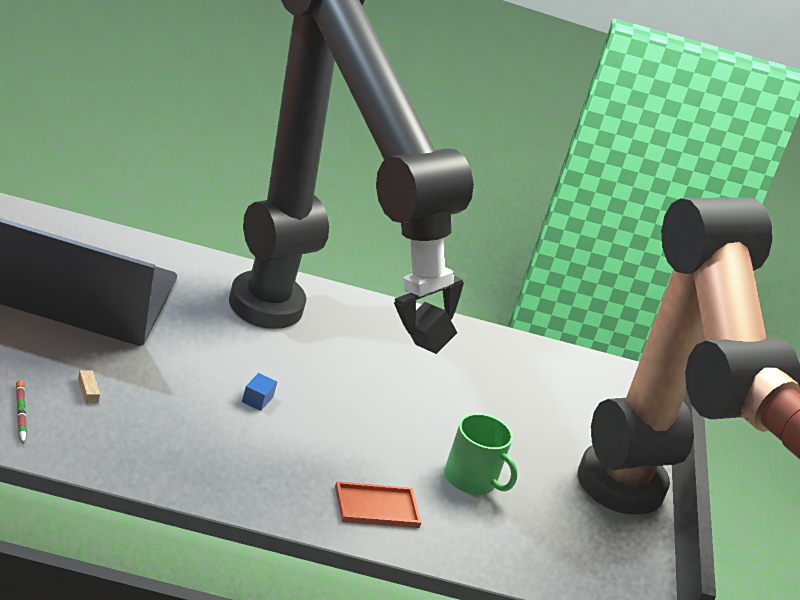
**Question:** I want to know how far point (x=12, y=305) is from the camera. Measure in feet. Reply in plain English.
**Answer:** About 9.7 ft from the camera.

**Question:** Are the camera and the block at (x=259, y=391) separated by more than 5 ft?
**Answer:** yes

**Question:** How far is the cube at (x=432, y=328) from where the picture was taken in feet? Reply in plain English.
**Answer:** It's about 9.1 ft away.

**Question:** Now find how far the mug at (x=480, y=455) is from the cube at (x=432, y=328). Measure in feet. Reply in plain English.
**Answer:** About 0.7 ft, straight-line.

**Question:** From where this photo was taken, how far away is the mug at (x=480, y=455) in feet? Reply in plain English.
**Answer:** 9.3 ft or so.

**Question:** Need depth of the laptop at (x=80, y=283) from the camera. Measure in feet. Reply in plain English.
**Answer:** Roughly 9.5 ft from the viewpoint.

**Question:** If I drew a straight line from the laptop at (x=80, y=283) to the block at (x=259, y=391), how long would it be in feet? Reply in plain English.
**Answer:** They're about 1.0 ft apart.

